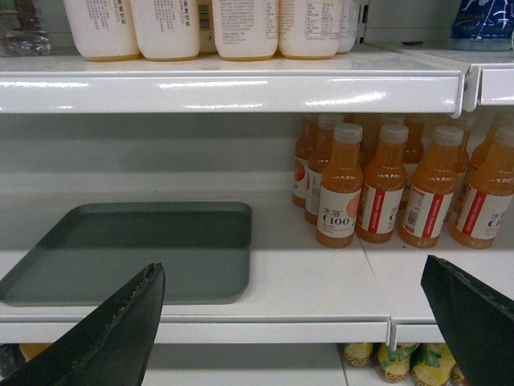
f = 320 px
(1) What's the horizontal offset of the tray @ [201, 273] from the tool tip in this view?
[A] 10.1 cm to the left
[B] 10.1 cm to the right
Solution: [A] 10.1 cm to the left
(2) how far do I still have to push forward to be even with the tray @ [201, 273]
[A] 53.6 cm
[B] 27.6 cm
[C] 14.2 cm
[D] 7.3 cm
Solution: [B] 27.6 cm
